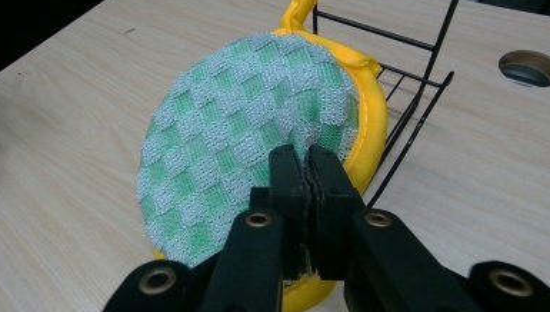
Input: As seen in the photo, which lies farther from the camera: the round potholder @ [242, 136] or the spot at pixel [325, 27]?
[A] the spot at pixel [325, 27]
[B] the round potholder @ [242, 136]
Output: A
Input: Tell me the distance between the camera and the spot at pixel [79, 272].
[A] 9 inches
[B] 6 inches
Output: A
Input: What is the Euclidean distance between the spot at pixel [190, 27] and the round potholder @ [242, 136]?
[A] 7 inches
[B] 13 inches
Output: B
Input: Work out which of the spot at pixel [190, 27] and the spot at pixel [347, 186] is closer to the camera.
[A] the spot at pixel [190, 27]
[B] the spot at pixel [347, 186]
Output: B
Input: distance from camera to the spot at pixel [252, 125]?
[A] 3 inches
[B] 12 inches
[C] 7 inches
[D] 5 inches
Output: D
